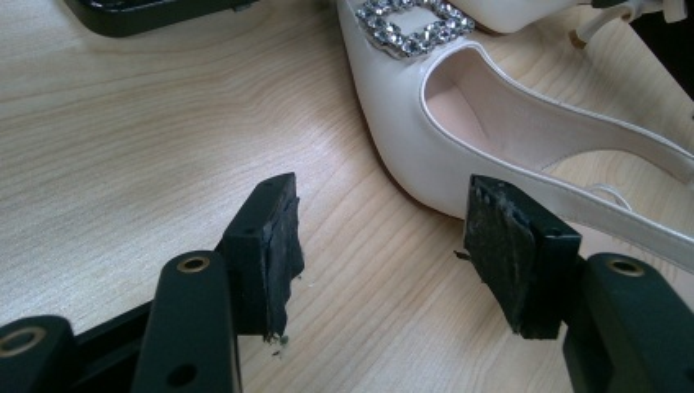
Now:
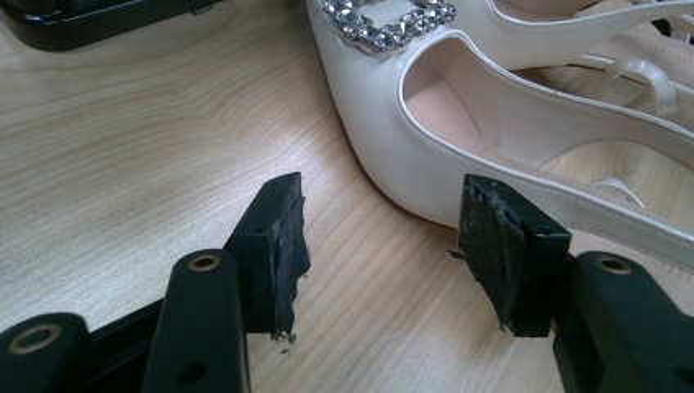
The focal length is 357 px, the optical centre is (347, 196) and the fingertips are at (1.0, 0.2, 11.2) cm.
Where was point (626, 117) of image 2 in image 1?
[621, 129]
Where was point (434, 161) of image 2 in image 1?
[449, 157]
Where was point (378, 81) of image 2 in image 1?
[403, 82]
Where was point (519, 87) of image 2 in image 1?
[526, 97]
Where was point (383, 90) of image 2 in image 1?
[407, 91]
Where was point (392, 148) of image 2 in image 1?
[411, 143]
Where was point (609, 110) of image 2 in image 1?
[607, 122]
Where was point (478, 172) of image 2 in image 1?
[486, 172]
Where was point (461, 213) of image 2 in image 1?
[467, 214]
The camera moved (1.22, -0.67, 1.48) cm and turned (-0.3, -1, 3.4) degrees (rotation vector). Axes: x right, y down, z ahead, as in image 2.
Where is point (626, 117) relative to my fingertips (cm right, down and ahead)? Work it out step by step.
Same point in image 1: (621, 129)
Lens distortion: small
With the camera's turn undone = (621, 129) rotated by (0.3, 1, -3.4) degrees = (627, 110)
Shift in y = 110 - 117 = -7 px, too small to triangulate
Depth by eye ≈ 13.7 cm
Right of the camera = (x - centre x) · depth / focal length = (626 - 347) · 13.7 / 357 = 10.7 cm
Down from the camera = (y - centre y) · depth / focal length = (117 - 196) · 13.7 / 357 = -3.0 cm
Offset = (right, down, depth) - fingertips = (10.7, -3.0, 13.7) - (1.0, 0.2, 11.2) = (9.7, -3.2, 2.5) cm
Would closing now pinch that exact spot? no
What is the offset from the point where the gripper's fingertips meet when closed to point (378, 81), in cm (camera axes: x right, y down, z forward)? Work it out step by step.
Same point in image 1: (403, 82)
Lens distortion: small
With the camera's turn undone = (403, 82) rotated by (0.3, 1, -3.4) degrees = (403, 76)
Shift in x = 403 - 378 = 25 px
Pixels from centre = 403 - 347 = 56 px
Depth = (focal length · move right - pixels from centre · move ahead) / shift = (357 · 1.22 - 56 · 1.48) / 25 = (435.54 - 82.88) / 25 = 352.66 / 25 = 14.1 cm
Right of the camera = (x - centre x) · depth / focal length = (378 - 347) · 14.1 / 357 = 1.2 cm
Down from the camera = (y - centre y) · depth / focal length = (81 - 196) · 14.1 / 357 = -4.5 cm
Offset = (right, down, depth) - fingertips = (1.2, -4.5, 14.1) - (1.0, 0.2, 11.2) = (0.2, -4.7, 2.9) cm
Would closing now pinch that exact spot? no
